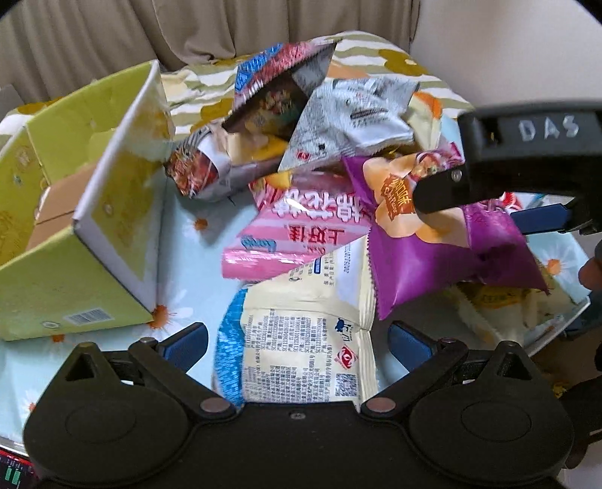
- Where in the image do you see a pink bag, and how far from the camera (in cm)?
= (287, 233), 17.8 cm
- Can you see a light blue daisy cloth? (Y/N)
= Y
- Point to the open yellow-green box.
= (74, 233)
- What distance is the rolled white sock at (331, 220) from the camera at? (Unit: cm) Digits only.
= Not in the image
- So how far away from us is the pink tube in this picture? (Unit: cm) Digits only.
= Not in this picture
